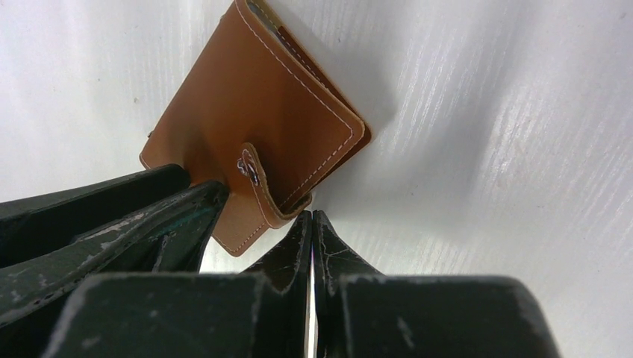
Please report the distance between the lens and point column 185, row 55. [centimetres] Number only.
15.0

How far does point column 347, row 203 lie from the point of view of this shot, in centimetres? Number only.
14.5

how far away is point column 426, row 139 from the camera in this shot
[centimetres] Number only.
12.3

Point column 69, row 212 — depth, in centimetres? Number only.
11.4

